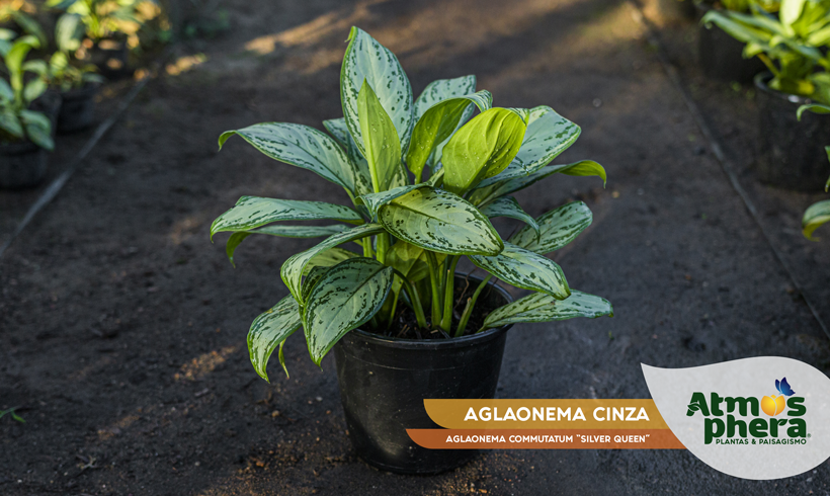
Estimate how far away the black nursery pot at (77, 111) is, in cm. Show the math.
Edges: (85, 83), (85, 129)
Actual size ≈ 26.5 cm
Apparent size = 129 - 83 = 46 px
Focal length ≈ 620 px
Distance = focal length · actual size / apparent size = 620 · 26.5 / 46 = 357.2 cm
